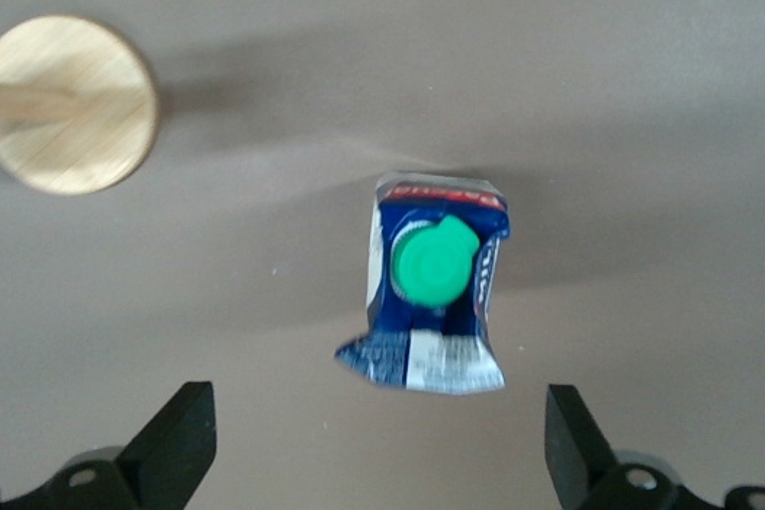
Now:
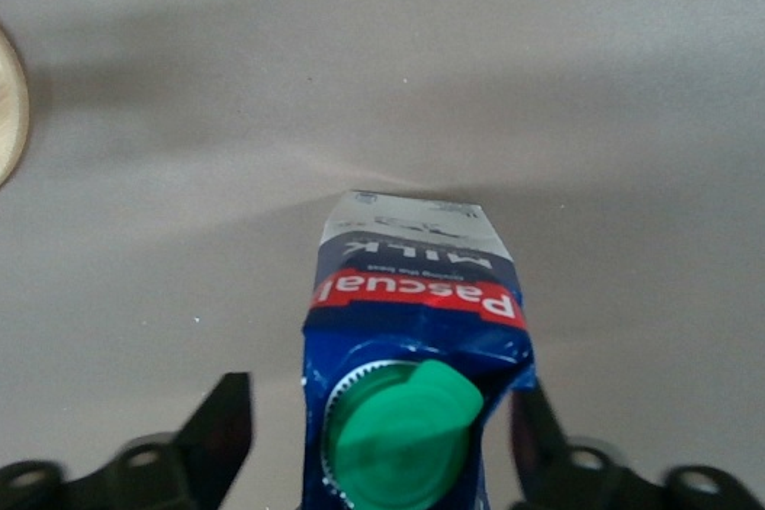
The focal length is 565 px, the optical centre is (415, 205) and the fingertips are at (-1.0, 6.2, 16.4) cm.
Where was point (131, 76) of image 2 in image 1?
[230, 88]
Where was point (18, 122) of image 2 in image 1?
[152, 122]
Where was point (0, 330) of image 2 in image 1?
[128, 280]
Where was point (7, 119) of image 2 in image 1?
[145, 119]
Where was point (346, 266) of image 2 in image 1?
[399, 184]
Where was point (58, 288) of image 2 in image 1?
[172, 247]
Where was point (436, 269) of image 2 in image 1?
[453, 188]
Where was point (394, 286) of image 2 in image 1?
[428, 191]
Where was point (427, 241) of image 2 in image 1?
[447, 188]
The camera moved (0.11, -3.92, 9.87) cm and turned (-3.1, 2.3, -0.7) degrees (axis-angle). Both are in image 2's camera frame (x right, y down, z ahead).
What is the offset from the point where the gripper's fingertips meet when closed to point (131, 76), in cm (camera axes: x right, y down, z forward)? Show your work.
In image 1: (230, 88)
Lens distortion: small
With the camera's turn undone = (230, 88) rotated by (3.1, -2.3, 0.7) degrees = (204, 51)
Shift in x = 204 − 131 = 73 px
Pixels from centre = 204 − 415 = -211 px
Depth = (focal length × move right − pixels from centre × move ahead) ÷ shift = (565 × 0.11 − (-211) × 9.87) ÷ 73 = (62.15 − (-2082.57)) ÷ 73 = 2144.72 ÷ 73 = 29.4 cm
Right of the camera ≈ -15.0 cm
Down from the camera ≈ -6.8 cm
From the fingertips = (right, down, depth) − fingertips = (-15.0, -6.8, 29.4) − (-1.0, 6.2, 16.4) = (-14.0, -13.0, 13.0) cm
Between the fingers? no
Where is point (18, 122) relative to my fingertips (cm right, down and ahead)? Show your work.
In image 1: (152, 122)
Lens distortion: small
With the camera's turn undone = (152, 122) rotated by (3.1, -2.3, 0.7) degrees = (122, 85)
Shift in x = 122 − 18 = 104 px
Pixels from centre = 122 − 415 = -293 px
Depth = (focal length × move right − pixels from centre × move ahead) ÷ shift = (565 × 0.11 − (-293) × 9.87) ÷ 104 = (62.15 − (-2891.91)) ÷ 104 = 2954.06 ÷ 104 = 28.4 cm
Right of the camera ≈ -20.2 cm
Down from the camera ≈ -4.2 cm
From the fingertips = (right, down, depth) − fingertips = (-20.2, -4.2, 28.4) − (-1.0, 6.2, 16.4) = (-19.2, -10.4, 12.0) cm
Between the fingers? no
